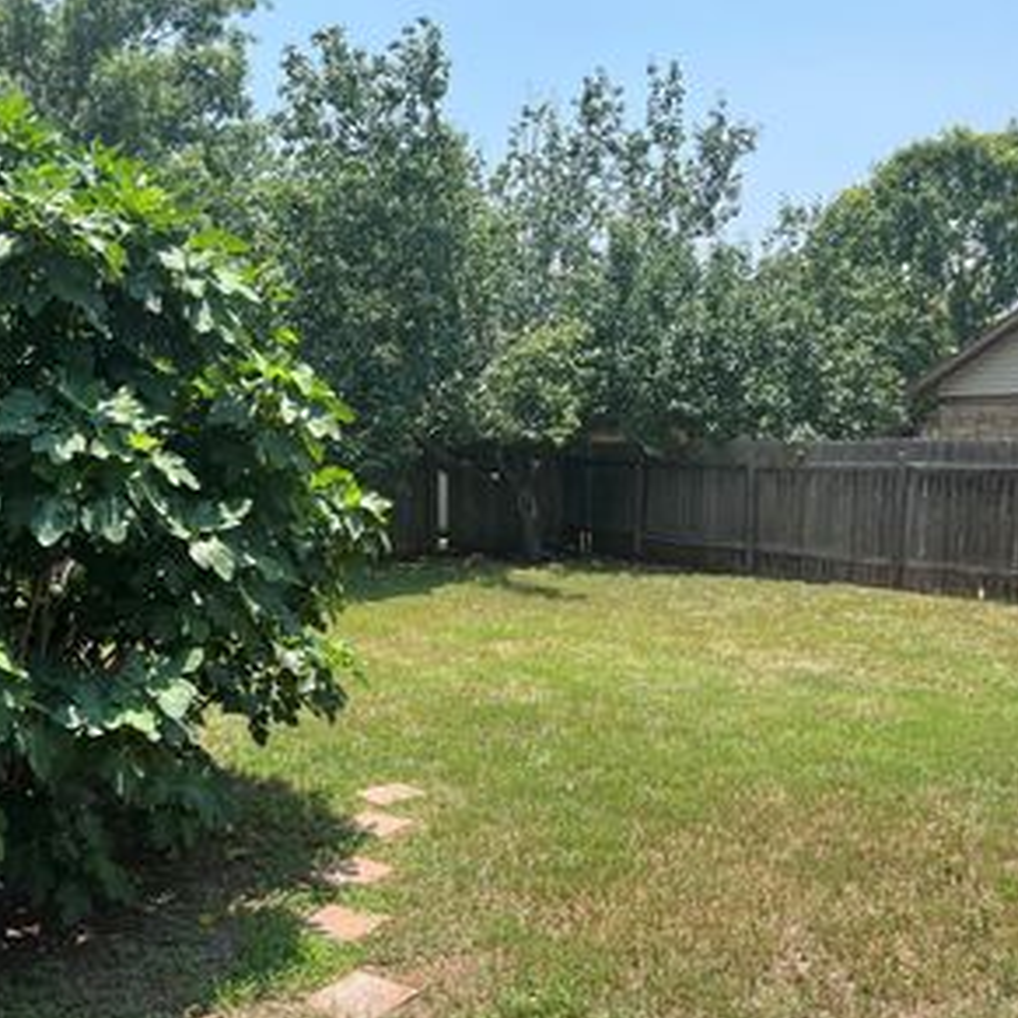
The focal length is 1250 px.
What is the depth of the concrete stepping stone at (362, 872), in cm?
416.4
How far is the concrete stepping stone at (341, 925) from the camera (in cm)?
375.6
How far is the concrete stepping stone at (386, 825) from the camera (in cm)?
467.6
